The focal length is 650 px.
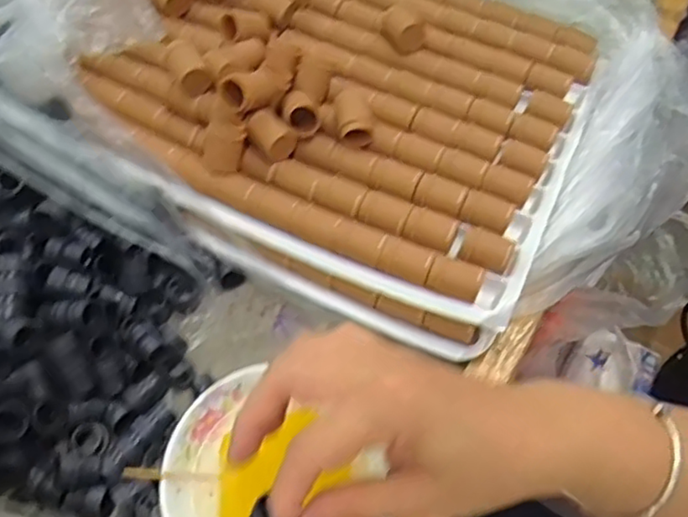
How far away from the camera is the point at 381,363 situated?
26.6 cm

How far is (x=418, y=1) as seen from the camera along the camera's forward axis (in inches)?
22.45

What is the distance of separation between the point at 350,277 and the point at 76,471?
20.4 centimetres

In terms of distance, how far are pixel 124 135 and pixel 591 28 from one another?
1.270 feet

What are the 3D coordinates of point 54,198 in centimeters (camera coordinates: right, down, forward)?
(-18.4, -3.8, 41.4)

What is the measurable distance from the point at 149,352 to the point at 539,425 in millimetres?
248

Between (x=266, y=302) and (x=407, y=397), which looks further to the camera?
(x=266, y=302)

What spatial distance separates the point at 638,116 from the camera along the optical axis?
1.618 feet

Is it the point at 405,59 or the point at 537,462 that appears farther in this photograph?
the point at 405,59

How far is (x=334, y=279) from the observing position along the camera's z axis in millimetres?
447

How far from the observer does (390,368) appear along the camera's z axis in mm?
263

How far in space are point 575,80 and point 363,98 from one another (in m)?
0.185

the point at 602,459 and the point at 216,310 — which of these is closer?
the point at 602,459

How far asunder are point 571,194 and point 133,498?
346 millimetres

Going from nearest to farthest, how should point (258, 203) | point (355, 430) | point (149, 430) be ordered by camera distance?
point (355, 430) → point (149, 430) → point (258, 203)

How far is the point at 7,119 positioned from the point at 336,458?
30.5 cm

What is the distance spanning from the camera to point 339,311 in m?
0.448

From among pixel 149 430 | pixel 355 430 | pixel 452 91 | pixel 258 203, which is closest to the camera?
pixel 355 430

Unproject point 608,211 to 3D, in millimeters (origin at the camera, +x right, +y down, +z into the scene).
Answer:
(185, -33, 456)

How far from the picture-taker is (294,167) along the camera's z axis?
0.467 metres

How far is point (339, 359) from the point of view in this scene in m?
0.273

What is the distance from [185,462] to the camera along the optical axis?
0.388 m

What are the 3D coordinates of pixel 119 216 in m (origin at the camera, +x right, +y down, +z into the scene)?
(-0.145, -0.027, 0.420)
